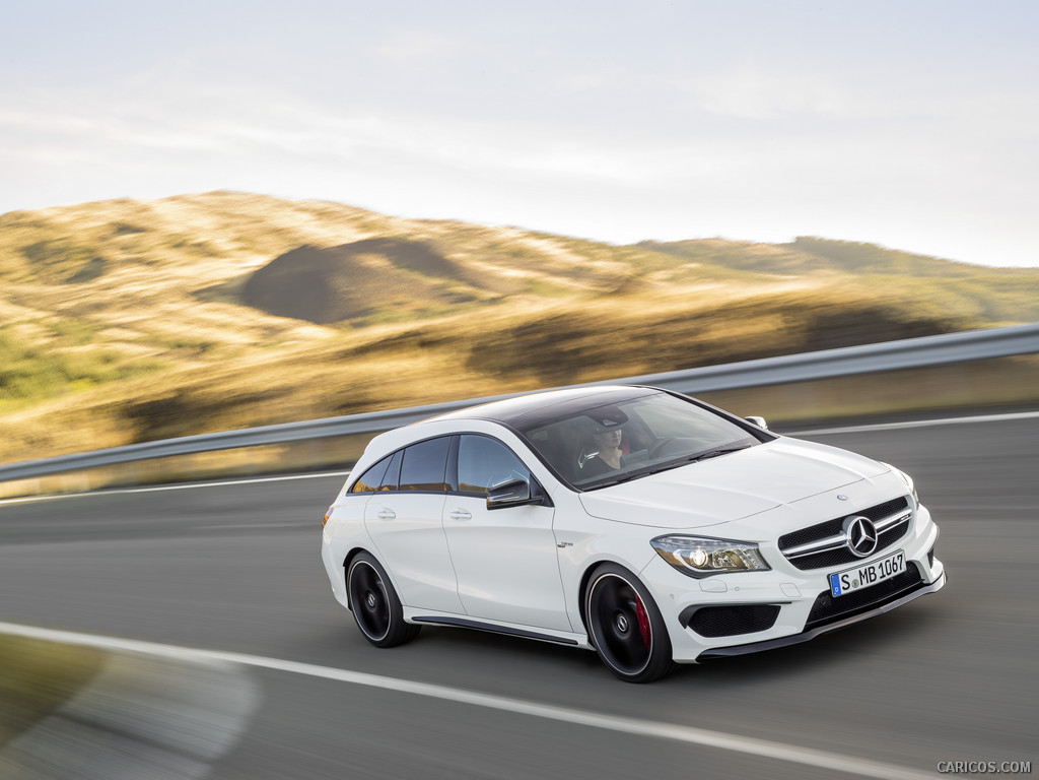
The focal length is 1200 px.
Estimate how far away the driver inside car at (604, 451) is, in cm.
665.6
